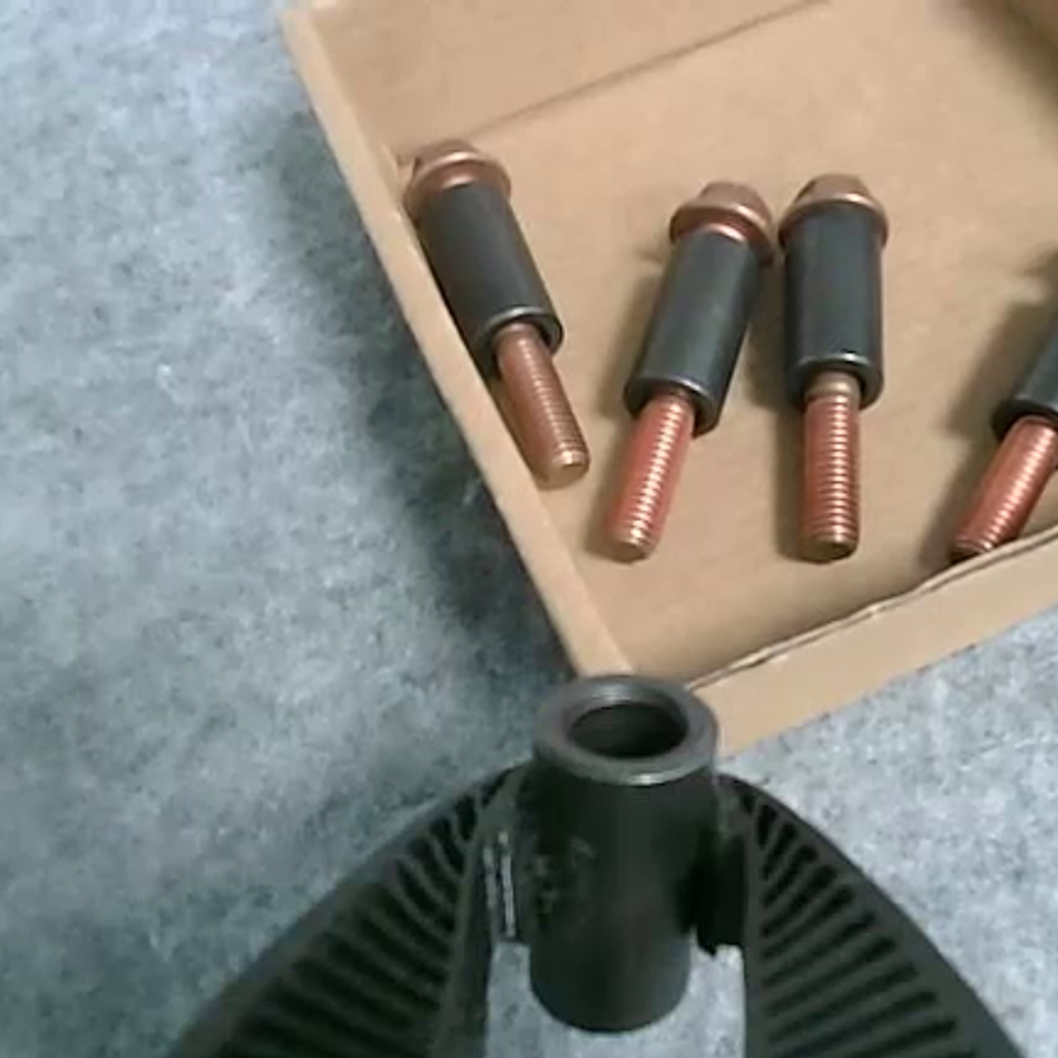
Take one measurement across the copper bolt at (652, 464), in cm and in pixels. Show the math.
True size ≈ 3.0 cm
Edges: (622, 557), (677, 389)
Size in pixels = sqrt((677 - 622)^2 + (557 - 389)^2) = 177 px
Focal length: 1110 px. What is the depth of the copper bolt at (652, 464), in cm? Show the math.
Distance = focal length * true size / size in pixels = 1110 * 3.0 / 177 = 18.8 cm
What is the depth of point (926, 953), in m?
0.10
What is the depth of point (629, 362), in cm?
20.2
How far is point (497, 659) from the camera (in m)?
0.18
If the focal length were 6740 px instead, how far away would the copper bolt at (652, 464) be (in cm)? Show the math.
Distance = focal length * true size / size in pixels = 6740 * 3.0 / 177 = 114.2 cm
